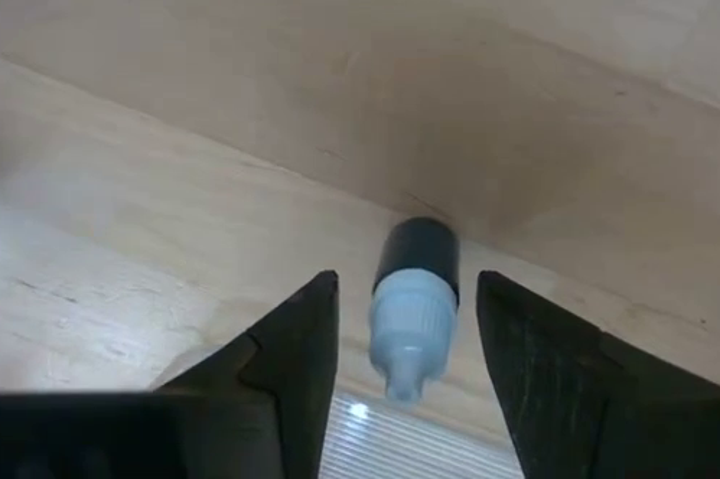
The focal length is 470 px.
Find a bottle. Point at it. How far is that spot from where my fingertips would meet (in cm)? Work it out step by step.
Where the fingertips would meet: at (416, 299), depth ≈ 10.9 cm
Bottle: at (414, 306), depth ≈ 8.6 cm
Ahead = object depth − fingertip depth = 8.6 − 10.9 = -2.3 cm
Right of the fingertips ≈ -0.2 cm
Down from the fingertips ≈ -0.3 cm
Total distance = √(ahead² + right² + down²) = √((-2.3)² + (-0.2)² + (-0.3)²) = 2.3 cm
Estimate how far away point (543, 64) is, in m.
0.095
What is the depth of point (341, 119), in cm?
10.8
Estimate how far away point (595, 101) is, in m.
0.096
